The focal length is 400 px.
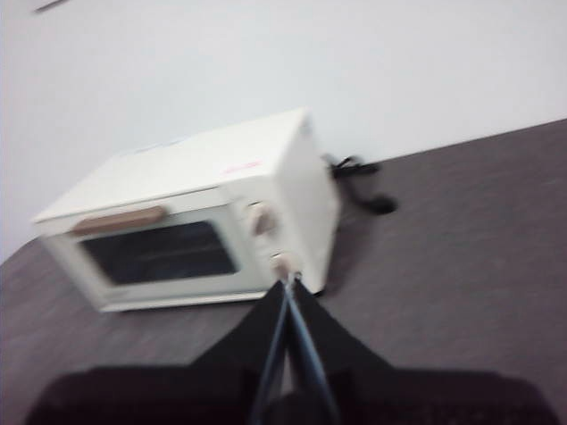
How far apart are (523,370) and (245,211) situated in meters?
0.316

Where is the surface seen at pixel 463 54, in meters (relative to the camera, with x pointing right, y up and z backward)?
(0.312, 0.273, -0.693)

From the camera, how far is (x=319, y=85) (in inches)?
30.09

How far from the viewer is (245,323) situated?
0.098m

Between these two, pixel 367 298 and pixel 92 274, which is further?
pixel 92 274

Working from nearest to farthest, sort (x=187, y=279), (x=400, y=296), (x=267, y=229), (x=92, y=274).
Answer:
(x=267, y=229), (x=400, y=296), (x=187, y=279), (x=92, y=274)

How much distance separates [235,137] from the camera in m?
0.565

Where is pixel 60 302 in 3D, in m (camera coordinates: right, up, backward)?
(-0.412, -0.166, -0.756)

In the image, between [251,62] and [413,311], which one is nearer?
[413,311]

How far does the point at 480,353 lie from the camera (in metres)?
0.399

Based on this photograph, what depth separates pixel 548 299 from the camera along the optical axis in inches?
16.67

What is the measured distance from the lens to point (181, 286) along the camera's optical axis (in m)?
0.571

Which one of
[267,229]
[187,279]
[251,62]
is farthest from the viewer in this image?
[251,62]

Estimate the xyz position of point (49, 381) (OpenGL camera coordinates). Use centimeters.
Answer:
(-32.9, -23.9, -57.5)

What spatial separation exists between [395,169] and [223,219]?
1.391 feet

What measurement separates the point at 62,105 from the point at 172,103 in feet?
0.831

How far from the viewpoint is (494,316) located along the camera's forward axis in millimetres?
429

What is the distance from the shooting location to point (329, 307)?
0.519 m

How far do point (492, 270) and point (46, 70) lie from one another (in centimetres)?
89.7

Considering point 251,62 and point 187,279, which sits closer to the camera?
point 187,279

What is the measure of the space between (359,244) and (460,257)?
5.78 inches

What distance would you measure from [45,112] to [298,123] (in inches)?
25.94

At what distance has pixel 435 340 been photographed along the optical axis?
1.405 feet
